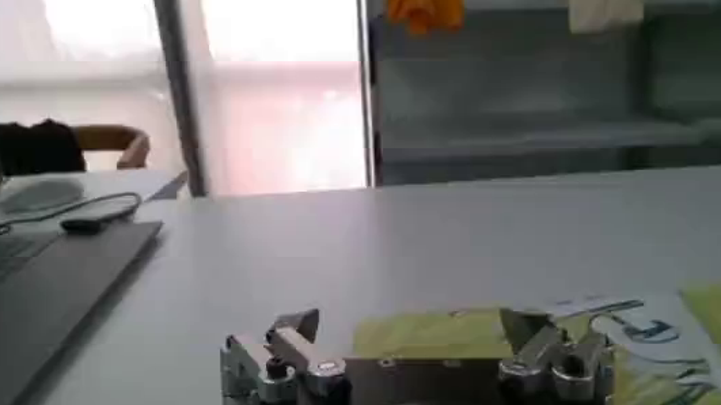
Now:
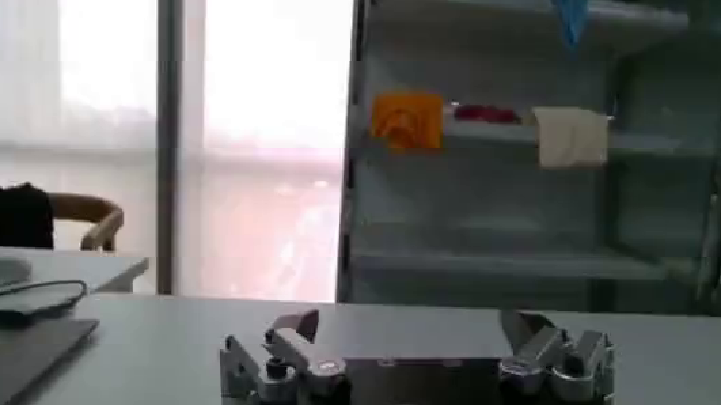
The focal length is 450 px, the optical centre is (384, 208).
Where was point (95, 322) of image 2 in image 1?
[159, 223]
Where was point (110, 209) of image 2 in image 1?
[134, 135]
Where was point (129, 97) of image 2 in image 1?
[127, 15]
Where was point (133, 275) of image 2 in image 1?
[176, 187]
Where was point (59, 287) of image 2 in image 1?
[113, 200]
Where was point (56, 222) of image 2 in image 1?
[85, 152]
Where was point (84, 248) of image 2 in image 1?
[120, 167]
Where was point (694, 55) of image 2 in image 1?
out of view
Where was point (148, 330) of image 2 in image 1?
[209, 227]
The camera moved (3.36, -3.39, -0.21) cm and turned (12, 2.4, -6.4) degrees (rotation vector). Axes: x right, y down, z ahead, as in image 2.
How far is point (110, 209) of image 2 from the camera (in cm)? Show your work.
Same point in image 1: (134, 135)
Lens distortion: small
With the camera's turn undone = (134, 135) rotated by (-12, -2.4, 6.4) degrees = (118, 201)
Shift in x = 118 − 110 = 8 px, too small to triangulate
Depth by eye ≈ 153.6 cm
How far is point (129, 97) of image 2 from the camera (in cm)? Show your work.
Same point in image 1: (127, 15)
Lens distortion: small
With the camera's turn undone = (127, 15) rotated by (-12, -2.4, 6.4) degrees = (138, 89)
Shift in x = 138 − 129 = 9 px, too small to triangulate
Depth by eye ≈ 168.9 cm
